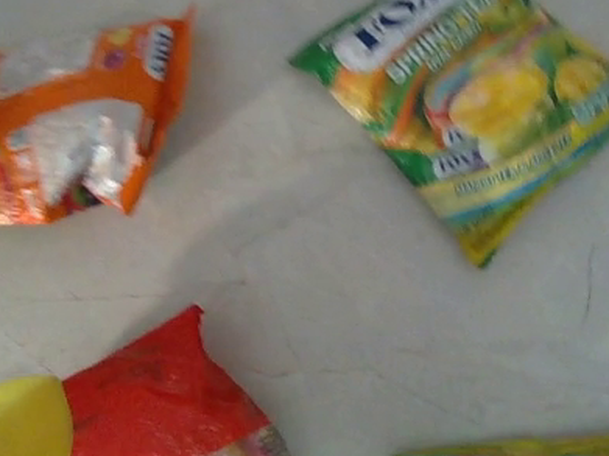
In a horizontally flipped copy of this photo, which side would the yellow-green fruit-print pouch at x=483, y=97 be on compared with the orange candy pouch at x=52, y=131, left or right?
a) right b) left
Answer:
b) left
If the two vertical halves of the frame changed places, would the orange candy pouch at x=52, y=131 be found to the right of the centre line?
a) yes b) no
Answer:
a) yes
